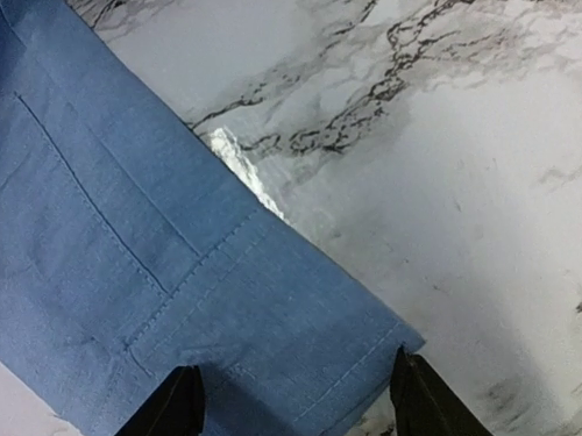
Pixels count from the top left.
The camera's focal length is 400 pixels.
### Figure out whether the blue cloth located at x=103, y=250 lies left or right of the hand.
left

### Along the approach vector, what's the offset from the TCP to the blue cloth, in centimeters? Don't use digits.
three centimetres

